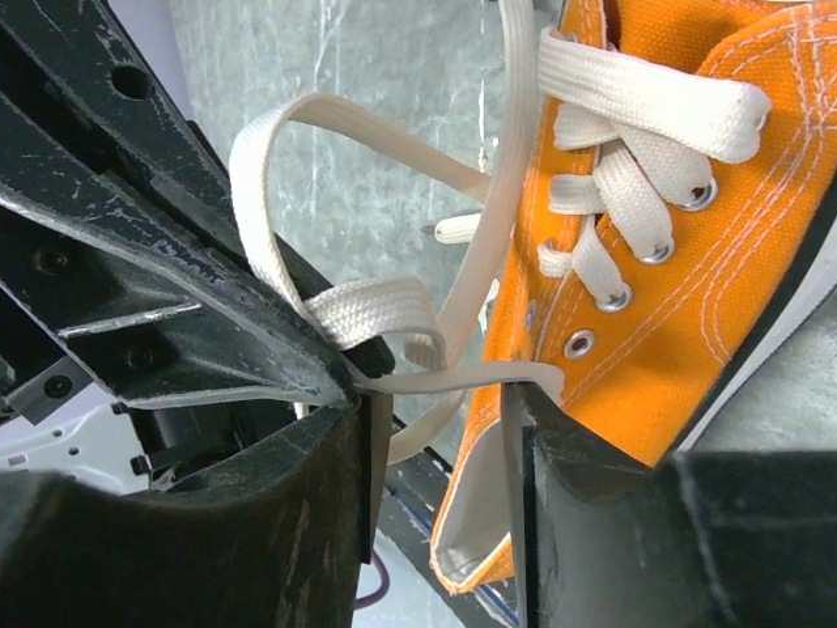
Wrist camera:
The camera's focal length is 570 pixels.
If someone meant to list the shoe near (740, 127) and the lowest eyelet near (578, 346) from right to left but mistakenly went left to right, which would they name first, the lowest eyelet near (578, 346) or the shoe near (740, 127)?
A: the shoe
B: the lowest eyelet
B: the lowest eyelet
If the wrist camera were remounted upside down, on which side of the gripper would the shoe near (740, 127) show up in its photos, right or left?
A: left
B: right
A: left
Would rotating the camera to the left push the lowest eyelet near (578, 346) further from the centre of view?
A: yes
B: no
A: yes
